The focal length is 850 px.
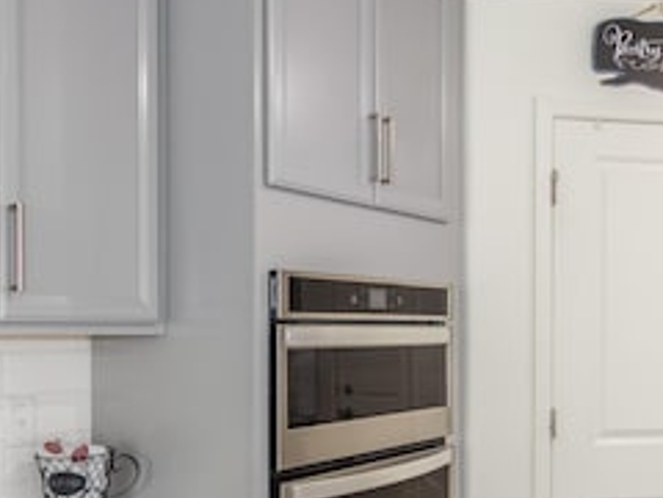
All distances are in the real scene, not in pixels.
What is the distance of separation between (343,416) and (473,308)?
2.35 feet

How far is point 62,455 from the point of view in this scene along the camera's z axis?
197 cm

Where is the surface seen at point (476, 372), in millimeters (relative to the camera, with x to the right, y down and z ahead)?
(445, 378, 2539)

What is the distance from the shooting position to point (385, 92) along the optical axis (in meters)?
2.29

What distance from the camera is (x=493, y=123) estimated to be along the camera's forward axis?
2.62 meters

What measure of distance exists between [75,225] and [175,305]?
288 millimetres

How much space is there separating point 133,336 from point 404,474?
0.77 meters

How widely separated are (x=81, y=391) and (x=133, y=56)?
2.71ft

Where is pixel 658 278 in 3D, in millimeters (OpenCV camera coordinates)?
(1044, 96, 2638)

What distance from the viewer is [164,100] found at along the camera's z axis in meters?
2.06

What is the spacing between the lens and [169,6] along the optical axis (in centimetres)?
210

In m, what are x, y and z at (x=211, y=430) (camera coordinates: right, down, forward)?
(-0.26, 0.41, 1.90)

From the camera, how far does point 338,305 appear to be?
79.1 inches

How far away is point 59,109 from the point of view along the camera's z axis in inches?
72.9

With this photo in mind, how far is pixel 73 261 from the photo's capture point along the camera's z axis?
6.06 ft

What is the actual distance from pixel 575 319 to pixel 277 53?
1263mm

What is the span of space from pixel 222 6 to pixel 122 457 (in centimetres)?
108

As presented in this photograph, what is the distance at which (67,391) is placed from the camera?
2.15 m
